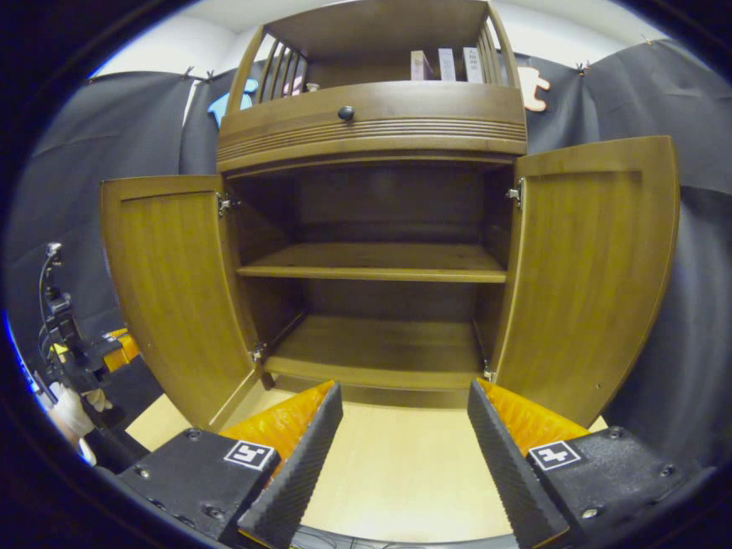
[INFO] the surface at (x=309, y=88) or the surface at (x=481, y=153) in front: surface at (x=481, y=153)
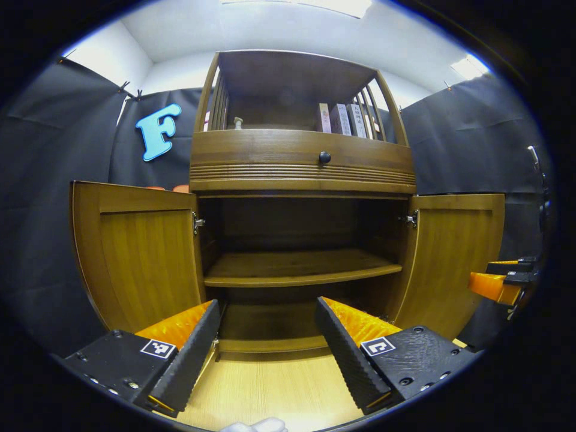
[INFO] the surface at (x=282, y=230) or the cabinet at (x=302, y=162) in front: cabinet at (x=302, y=162)
